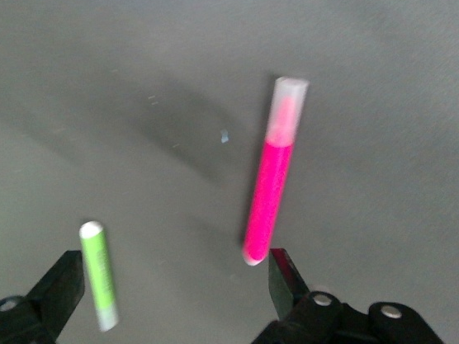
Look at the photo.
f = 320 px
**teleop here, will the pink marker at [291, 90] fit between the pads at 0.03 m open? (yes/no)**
Yes.

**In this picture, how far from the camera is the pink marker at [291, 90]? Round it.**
Maybe 0.17 m.

